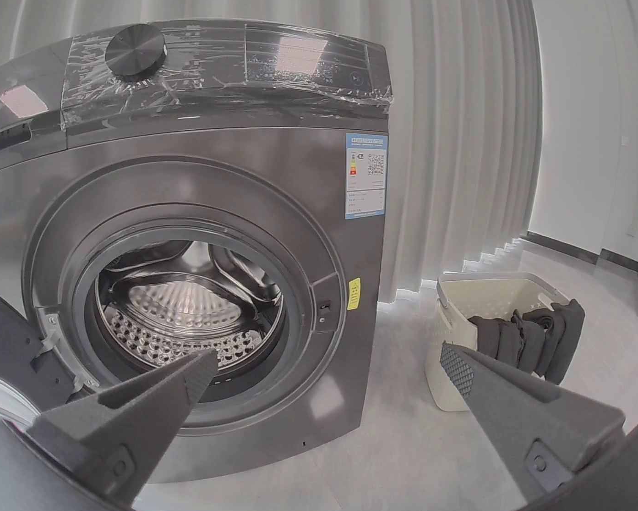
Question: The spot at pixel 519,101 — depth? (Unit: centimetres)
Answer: 111.5

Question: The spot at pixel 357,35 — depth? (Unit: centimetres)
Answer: 56.1

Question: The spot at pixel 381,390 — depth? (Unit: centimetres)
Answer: 70.3

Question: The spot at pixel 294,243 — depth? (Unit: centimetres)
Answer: 29.9

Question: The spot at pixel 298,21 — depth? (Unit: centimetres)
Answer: 47.7

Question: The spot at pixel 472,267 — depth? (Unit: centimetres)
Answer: 142.1

